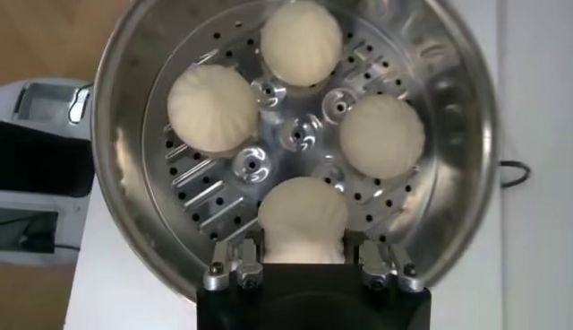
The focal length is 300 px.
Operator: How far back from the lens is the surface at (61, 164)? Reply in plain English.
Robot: The camera is 82.4 cm from the surface at (61, 164).
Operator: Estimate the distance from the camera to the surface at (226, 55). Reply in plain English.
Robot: Looks like 28.7 cm.
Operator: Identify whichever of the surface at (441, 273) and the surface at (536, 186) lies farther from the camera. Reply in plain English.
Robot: Looks like the surface at (536, 186).
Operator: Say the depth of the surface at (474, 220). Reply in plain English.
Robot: Close to 22.1 cm.
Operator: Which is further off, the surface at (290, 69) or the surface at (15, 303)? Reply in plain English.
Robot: the surface at (15, 303)
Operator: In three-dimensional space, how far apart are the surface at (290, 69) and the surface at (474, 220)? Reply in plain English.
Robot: Just about 19.1 cm.
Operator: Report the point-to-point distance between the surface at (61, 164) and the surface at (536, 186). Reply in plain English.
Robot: They're about 107.7 cm apart.
